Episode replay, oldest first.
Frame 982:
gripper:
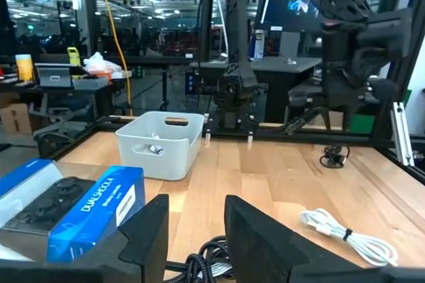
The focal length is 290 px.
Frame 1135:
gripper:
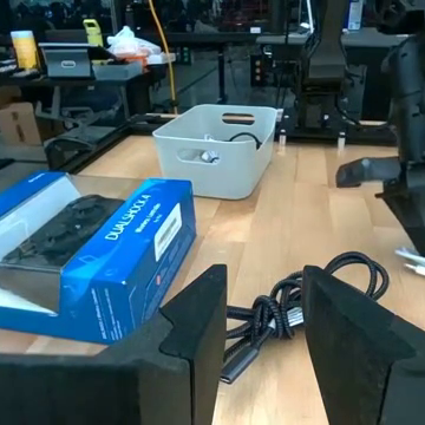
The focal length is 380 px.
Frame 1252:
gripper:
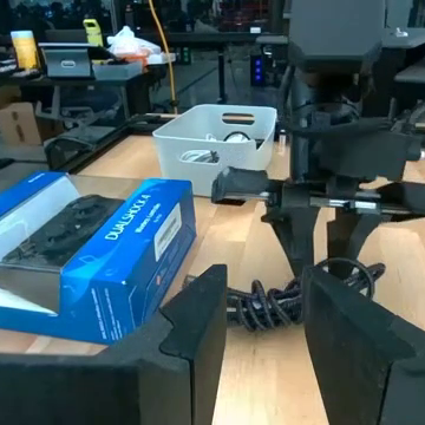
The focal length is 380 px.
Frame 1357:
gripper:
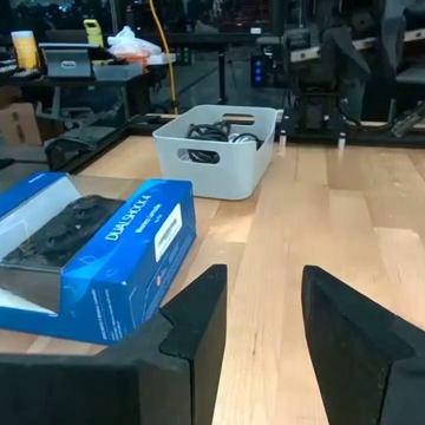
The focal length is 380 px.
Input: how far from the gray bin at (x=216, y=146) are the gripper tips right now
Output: ~38.3cm
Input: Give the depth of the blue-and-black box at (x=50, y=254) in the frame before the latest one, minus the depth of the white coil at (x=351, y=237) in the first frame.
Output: -5.3cm
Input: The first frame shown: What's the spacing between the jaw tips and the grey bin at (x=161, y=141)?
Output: ~39.1cm
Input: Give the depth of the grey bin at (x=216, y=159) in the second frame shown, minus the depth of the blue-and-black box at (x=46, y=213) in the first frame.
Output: 17.0cm
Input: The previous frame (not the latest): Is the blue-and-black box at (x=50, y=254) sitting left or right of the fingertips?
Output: left
